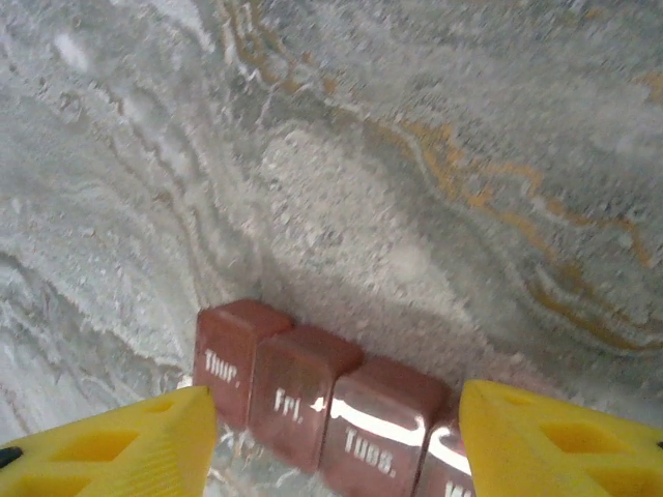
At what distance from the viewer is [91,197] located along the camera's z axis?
0.683 feet

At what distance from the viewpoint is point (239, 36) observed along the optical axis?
0.473ft

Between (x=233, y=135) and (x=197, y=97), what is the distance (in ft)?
0.081

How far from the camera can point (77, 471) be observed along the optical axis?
2.30 inches

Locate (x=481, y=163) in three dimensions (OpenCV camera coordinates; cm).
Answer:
(4.0, -2.3, 10.8)

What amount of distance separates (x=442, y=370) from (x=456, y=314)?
18 mm

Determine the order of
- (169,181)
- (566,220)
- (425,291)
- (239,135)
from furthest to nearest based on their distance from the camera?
(169,181) > (239,135) > (425,291) > (566,220)

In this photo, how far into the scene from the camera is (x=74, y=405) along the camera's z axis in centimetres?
24.9

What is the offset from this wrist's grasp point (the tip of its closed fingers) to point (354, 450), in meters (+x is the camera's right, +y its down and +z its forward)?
(0.005, 0.021, 0.020)

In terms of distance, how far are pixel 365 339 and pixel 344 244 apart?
0.104ft

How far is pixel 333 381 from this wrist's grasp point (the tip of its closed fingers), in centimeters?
2.0

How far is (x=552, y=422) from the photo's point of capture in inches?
2.77

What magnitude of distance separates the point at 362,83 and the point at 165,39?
9.5cm

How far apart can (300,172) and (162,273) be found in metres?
0.091

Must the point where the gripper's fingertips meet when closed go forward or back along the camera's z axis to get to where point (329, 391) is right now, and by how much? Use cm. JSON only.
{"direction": "forward", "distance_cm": 2.0}

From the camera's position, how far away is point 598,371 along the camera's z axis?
0.326 feet

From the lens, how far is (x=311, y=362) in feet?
0.384

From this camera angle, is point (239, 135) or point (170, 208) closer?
point (239, 135)

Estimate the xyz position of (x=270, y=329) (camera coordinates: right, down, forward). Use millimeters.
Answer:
(-20, 26, 132)

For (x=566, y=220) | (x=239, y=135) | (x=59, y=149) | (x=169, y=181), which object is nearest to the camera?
(x=566, y=220)

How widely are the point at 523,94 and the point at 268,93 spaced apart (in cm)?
8.2

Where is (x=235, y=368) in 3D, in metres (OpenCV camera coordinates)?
(-0.032, 0.039, 0.133)

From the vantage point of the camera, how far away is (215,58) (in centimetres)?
15.2

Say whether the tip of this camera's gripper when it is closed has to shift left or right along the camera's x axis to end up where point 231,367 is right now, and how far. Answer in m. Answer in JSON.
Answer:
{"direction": "left", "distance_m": 0.035}

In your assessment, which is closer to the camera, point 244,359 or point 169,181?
point 244,359

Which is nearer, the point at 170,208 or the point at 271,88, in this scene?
the point at 271,88

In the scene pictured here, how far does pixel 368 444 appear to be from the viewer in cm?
11.0
